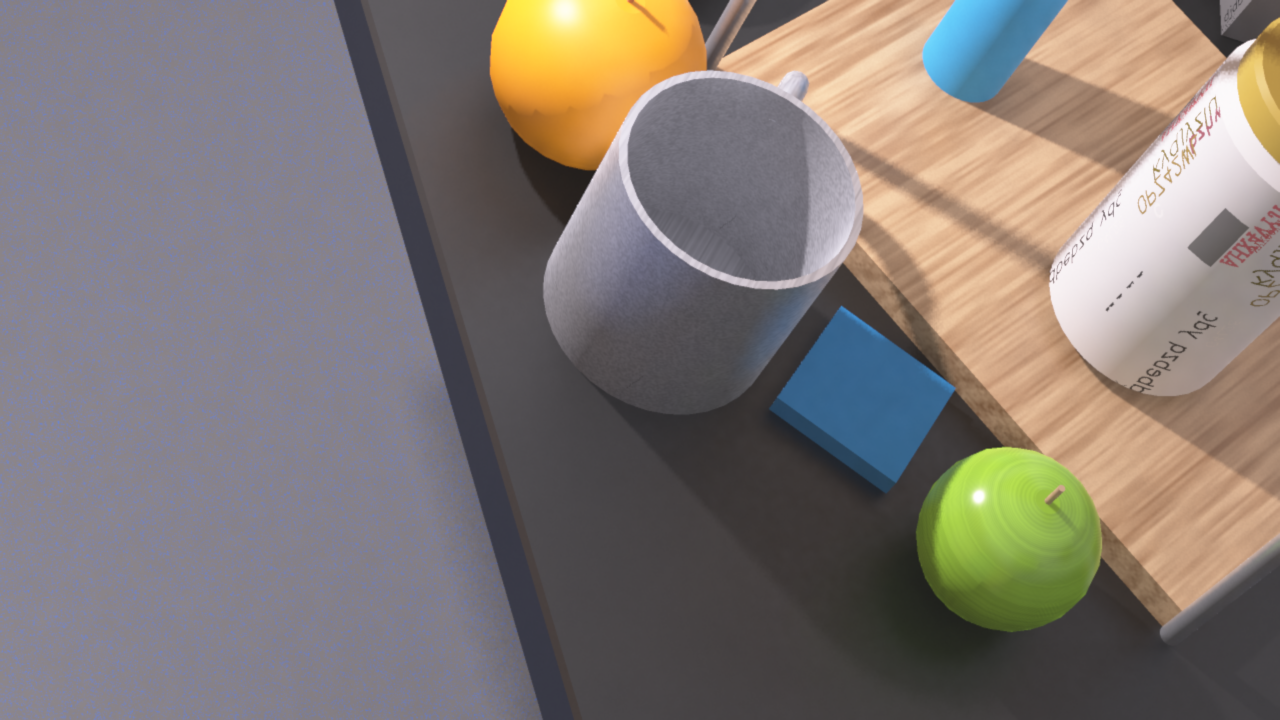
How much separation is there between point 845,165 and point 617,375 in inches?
4.26

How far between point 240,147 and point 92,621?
0.41 m

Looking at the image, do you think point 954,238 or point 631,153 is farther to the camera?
point 954,238

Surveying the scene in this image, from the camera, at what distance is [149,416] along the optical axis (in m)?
1.65

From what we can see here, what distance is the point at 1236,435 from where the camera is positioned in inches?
35.20

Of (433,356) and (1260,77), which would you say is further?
(433,356)

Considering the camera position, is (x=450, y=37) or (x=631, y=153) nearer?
(x=631, y=153)

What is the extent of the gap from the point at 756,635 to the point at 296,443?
93.1 cm

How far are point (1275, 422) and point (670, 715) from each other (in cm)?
28.8

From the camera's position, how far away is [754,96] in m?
0.81

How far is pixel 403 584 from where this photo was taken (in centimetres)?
165.2

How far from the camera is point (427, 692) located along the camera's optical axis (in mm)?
1616

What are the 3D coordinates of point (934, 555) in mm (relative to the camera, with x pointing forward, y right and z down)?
(799, 101, 67)

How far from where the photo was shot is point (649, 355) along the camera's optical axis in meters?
0.80

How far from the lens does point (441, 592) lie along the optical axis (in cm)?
165.9

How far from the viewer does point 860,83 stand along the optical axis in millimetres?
922

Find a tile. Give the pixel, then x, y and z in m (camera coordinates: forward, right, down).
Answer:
(863, 399), at (0.851, 0.082, 0.014)

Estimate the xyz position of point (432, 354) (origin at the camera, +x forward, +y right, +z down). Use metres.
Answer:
(1.757, -0.157, -0.004)
